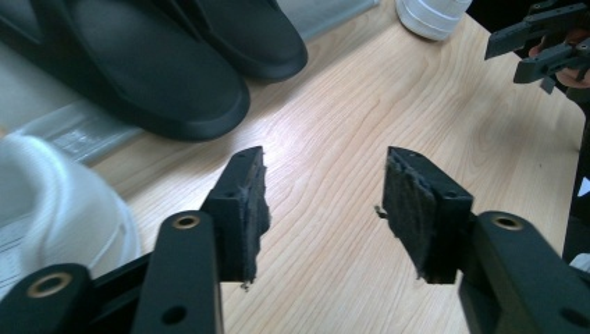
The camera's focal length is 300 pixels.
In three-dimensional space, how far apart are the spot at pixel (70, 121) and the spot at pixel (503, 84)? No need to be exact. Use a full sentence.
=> From the spot at pixel (70, 121) to the spot at pixel (503, 84) it is 536 mm.
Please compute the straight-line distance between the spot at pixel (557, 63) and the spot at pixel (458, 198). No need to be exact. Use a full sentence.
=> As the crow flies, the spot at pixel (557, 63) to the spot at pixel (458, 198) is 281 mm.
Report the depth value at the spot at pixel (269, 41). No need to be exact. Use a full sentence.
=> From the viewpoint of this photo, the spot at pixel (269, 41) is 266 mm away.
